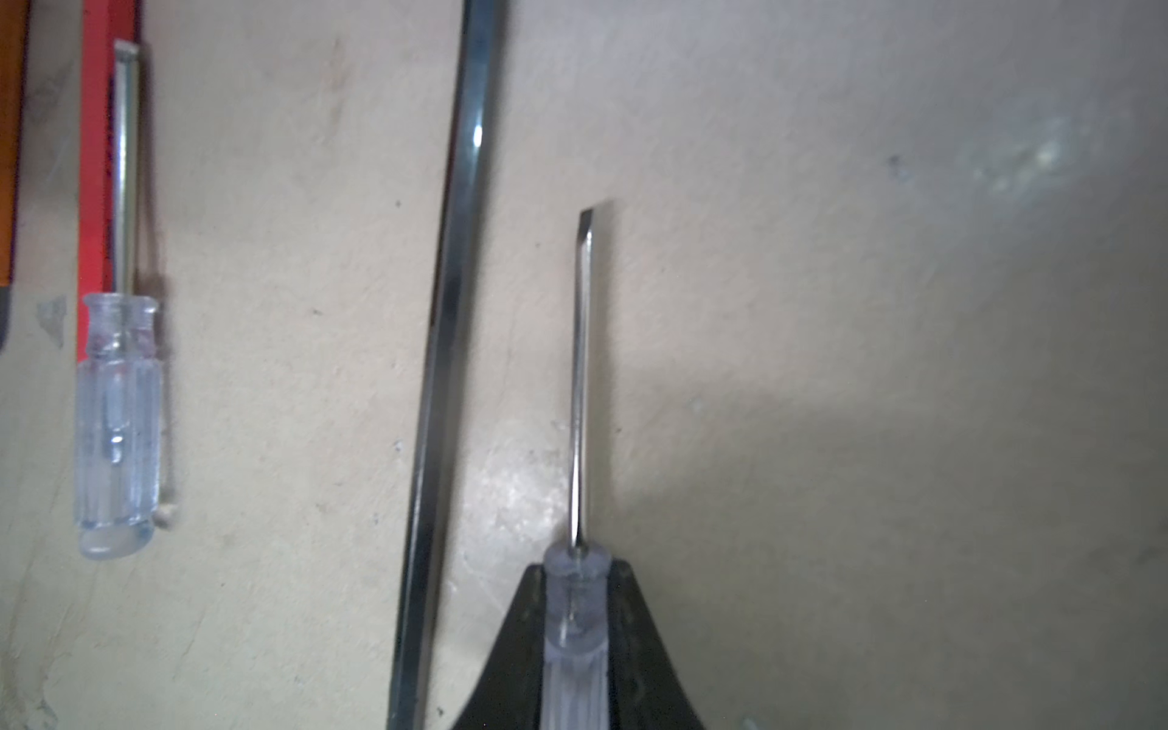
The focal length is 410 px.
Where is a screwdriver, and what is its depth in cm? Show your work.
Pixel: (119, 371)
Edge pixels: (115, 557), (125, 40)
Apparent size = √((125 - 115)² + (557 - 40)²) = 517 px
Physical size ≈ 14.3 cm
Distance from the camera = focal length × physical size / apparent size = 410 × 14.3 / 517 = 11.3 cm
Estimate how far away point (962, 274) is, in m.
0.079
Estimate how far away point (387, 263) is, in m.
0.109
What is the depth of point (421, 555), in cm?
10.6
